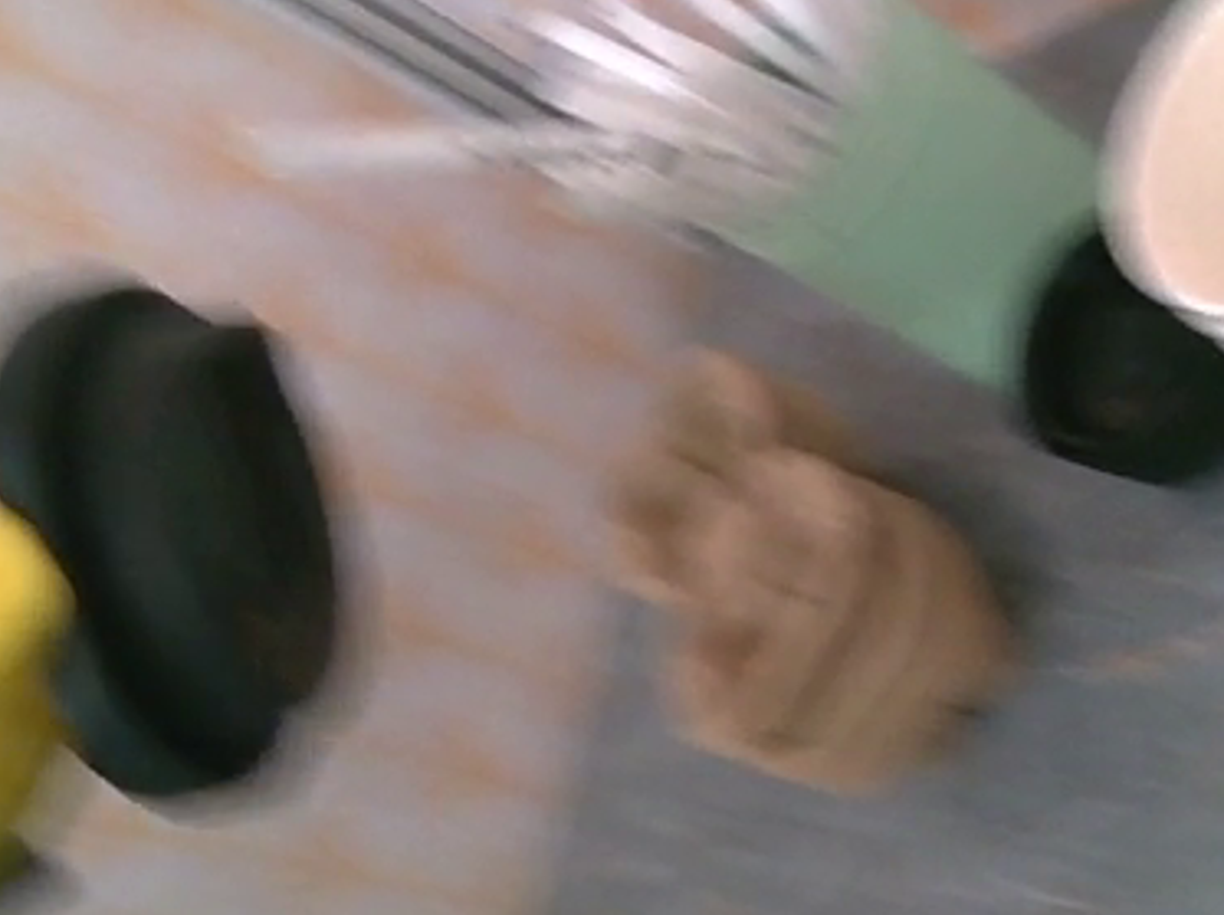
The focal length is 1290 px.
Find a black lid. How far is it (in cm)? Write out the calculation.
Pixel: (1137, 398)
Edge pixels: (1038, 307), (1213, 466)
Size in the image = √((1213 − 1038)² + (466 − 307)²) = 236 px
Physical size ≈ 8.5 cm
Distance = focal length × physical size / size in the image = 1290 × 8.5 / 236 = 46.5 cm
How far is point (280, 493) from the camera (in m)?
0.20
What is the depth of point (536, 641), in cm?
81.0
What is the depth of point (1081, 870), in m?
0.43
